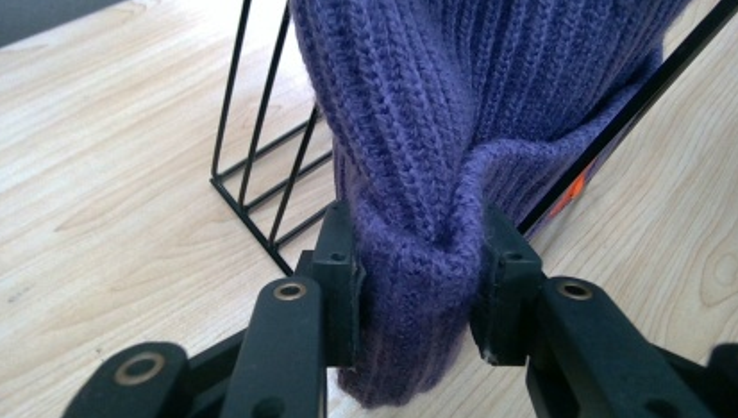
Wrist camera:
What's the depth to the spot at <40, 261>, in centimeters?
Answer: About 21.3 centimeters from the camera.
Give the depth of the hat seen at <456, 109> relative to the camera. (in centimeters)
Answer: The camera is 7.7 centimeters from the hat seen at <456, 109>.
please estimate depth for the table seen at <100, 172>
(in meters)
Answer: Somewhere near 0.243 meters.
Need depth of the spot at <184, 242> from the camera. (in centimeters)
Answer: About 22.3 centimeters from the camera.
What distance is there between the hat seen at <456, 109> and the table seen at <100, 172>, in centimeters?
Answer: 25.1 centimeters or so.
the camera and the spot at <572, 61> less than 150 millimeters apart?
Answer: Yes.
